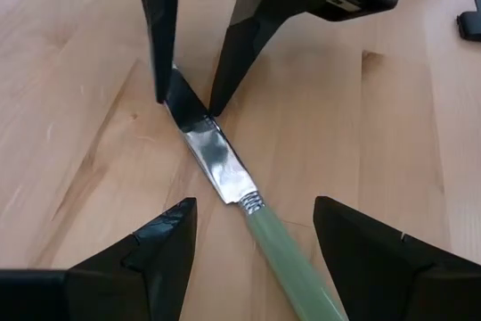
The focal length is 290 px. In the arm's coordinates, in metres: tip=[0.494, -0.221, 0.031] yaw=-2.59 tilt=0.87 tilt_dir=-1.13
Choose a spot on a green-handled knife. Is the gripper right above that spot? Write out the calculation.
Green-handled knife: pixel (304, 286)
Spot straight below the gripper: (243, 232)
Gap right in the picture ≈ 0.024 m
Gap up in the picture ≈ -0.023 m
Picture right, in the arm's axes = (cos(yaw), sin(yaw)) = (cos(-2.59), sin(-2.59)) = (-0.852, -0.524)
Picture up, in the arm's axes = (-sin(yaw), cos(yaw)) = (0.524, -0.852)
Move = gap right × picture right + gap up × picture up = 0.024 × (-0.852, -0.524) + (-0.023) × (0.524, -0.852) = (-0.033, 0.007) m
Goal = tip + move = (0.494, -0.221) + (-0.033, 0.007) = (0.461, -0.214) m
Length of the move = √((-0.033)² + 0.007²) = 0.034 m
Lined up (within 0.02 m)? 0.034 ≥ 0.02, so no
